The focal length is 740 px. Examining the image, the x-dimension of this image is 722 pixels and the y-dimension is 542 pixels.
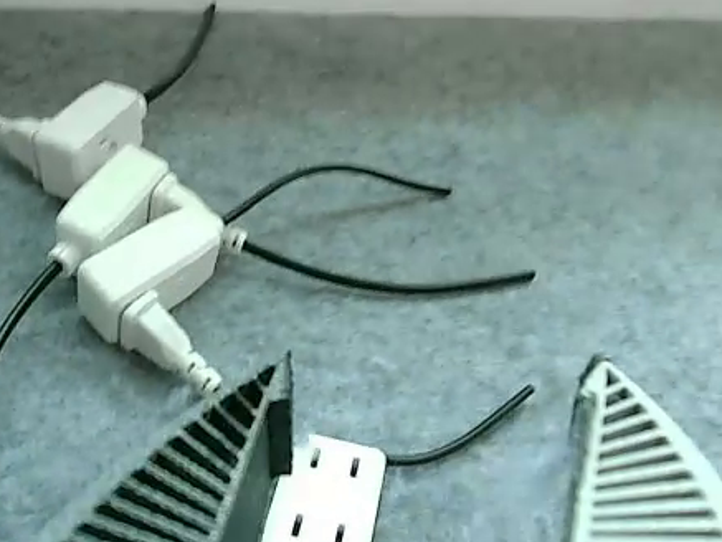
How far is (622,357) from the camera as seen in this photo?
30.1 cm

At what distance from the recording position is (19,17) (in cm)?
38.6

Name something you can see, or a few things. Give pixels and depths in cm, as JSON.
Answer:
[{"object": "outlet socket", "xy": [316, 519], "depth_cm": 20.7}]

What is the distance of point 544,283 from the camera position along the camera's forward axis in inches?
12.69

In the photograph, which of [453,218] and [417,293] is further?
[453,218]

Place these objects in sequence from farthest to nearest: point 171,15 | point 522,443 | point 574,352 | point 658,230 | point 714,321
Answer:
point 171,15
point 658,230
point 714,321
point 574,352
point 522,443

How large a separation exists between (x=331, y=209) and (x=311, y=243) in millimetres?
25

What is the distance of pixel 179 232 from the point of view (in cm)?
26.3

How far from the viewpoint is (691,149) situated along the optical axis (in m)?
0.423

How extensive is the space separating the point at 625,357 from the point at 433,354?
0.262 feet

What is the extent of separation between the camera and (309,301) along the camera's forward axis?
0.288 m

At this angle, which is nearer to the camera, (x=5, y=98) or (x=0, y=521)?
(x=0, y=521)

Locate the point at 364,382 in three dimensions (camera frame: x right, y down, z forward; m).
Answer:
(0.001, 0.040, 0.267)

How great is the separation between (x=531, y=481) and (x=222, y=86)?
0.805ft

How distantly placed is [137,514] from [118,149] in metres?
0.245

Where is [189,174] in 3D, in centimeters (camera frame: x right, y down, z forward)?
(-7.6, -4.3, 32.8)

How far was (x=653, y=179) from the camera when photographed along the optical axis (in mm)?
394

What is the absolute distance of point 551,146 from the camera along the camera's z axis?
1.305 ft
